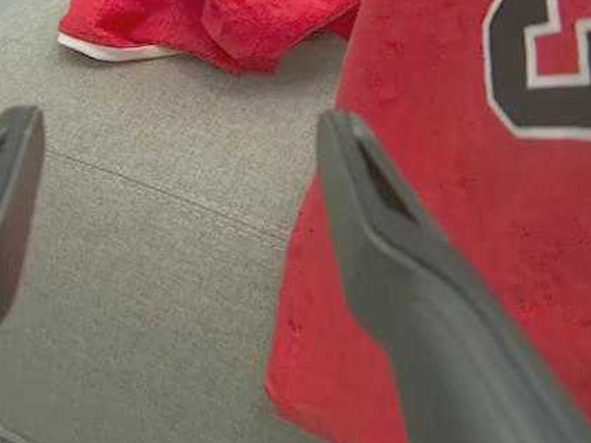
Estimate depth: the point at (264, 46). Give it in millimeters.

About 363 mm.

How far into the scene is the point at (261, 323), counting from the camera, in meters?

About 0.343 m.

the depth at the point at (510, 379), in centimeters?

About 7.2 cm.

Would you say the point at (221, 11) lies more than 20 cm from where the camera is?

Yes.

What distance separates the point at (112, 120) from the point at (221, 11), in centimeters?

About 8.6 cm.

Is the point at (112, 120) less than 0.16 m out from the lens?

No.

